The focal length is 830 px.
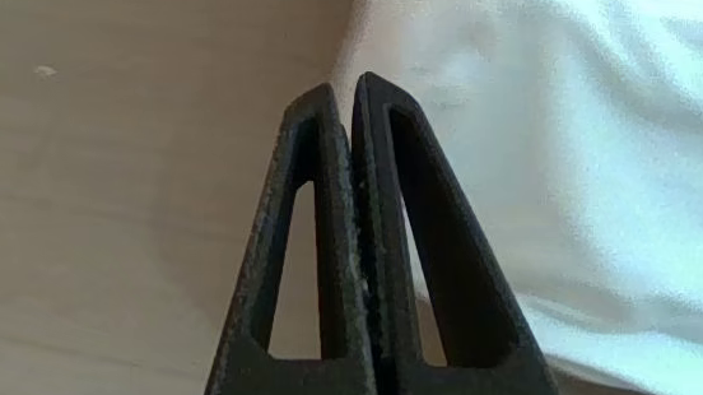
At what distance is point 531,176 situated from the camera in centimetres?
47.7

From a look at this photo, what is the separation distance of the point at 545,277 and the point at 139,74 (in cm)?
81.7

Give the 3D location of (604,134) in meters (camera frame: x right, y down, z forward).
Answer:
(0.134, -0.034, 0.458)

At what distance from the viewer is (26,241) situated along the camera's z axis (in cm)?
93.5

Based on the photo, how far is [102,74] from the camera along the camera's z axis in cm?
116.4

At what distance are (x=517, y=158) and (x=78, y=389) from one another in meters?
0.54

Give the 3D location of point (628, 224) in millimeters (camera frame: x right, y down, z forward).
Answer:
(152, 15, 480)

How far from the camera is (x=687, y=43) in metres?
0.44

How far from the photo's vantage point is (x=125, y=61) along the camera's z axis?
1195mm

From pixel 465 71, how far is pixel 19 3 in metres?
1.03

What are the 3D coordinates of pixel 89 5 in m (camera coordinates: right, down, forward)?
(-0.422, -0.307, 1.286)

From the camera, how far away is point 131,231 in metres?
0.96

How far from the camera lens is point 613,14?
43.4 centimetres

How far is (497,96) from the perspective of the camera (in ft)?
1.50

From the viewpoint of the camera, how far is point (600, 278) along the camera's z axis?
1.620 feet

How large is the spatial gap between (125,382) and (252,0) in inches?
28.76

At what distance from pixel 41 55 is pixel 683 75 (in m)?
0.98
